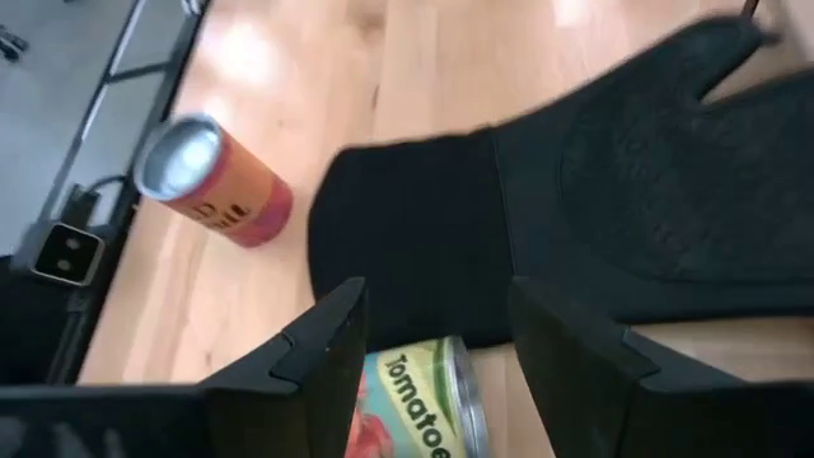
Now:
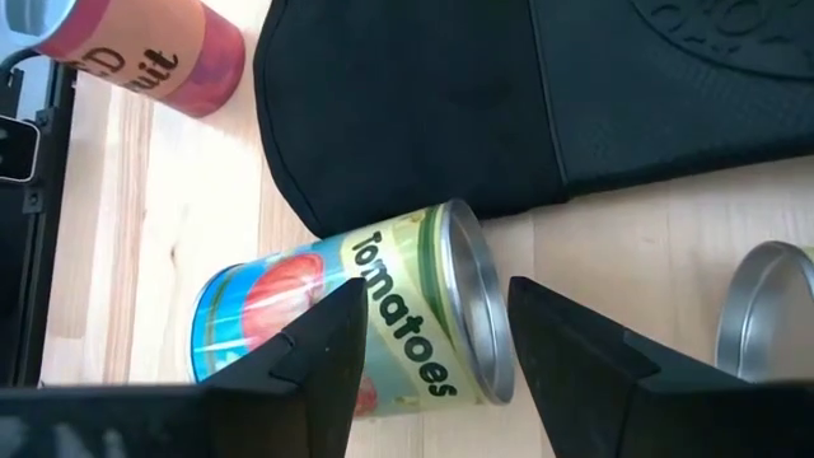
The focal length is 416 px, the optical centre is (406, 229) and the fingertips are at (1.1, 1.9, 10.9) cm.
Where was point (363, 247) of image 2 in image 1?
[394, 365]
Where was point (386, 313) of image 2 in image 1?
[411, 412]
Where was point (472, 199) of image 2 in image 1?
[464, 335]
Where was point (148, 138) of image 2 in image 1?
[199, 257]
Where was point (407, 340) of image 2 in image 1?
[425, 430]
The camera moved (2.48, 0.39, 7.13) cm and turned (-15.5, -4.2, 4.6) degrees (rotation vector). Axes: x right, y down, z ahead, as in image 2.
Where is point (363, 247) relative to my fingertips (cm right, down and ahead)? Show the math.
Same point in image 1: (394, 365)
Lens distortion: small
Without the rotation = (394, 365) rotated by (15.5, 4.2, -4.6) degrees = (431, 247)
Shift in x = 431 − 363 = 68 px
Pixels from centre = 431 − 406 = 25 px
Depth = (focal length × move right − pixels from centre × move ahead) / shift = (416 × 2.48 − 25 × 7.13) / 68 = (1031.68 − 178.25) / 68 = 853.43 / 68 = 12.6 cm
Right of the camera = (x − centre x) × depth / focal length = (363 − 406) × 12.6 / 416 = -1.3 cm
Down from the camera = (y − centre y) × depth / focal length = (247 − 229) × 12.6 / 416 = 0.5 cm
Offset = (right, down, depth) − fingertips = (-1.3, 0.5, 12.6) − (1.1, 1.9, 10.9) = (-2.4, -1.4, 1.7) cm
Between the fingers? no
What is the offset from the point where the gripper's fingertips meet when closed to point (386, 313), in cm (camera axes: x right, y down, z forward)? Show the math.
Same point in image 1: (411, 412)
Lens distortion: small
Without the rotation = (411, 412) rotated by (15.5, 4.2, -4.6) degrees = (450, 288)
Shift in x = 450 − 386 = 64 px
Pixels from centre = 450 − 406 = 44 px
Depth = (focal length × move right − pixels from centre × move ahead) / shift = (416 × 2.48 − 44 × 7.13) / 64 = (1031.68 − 313.72) / 64 = 717.96 / 64 = 11.2 cm
Right of the camera = (x − centre x) × depth / focal length = (386 − 406) × 11.2 / 416 = -0.5 cm
Down from the camera = (y − centre y) × depth / focal length = (313 − 229) × 11.2 / 416 = 2.3 cm
Offset = (right, down, depth) − fingertips = (-0.5, 2.3, 11.2) − (1.1, 1.9, 10.9) = (-1.6, 0.4, 0.3) cm
Between the fingers? yes
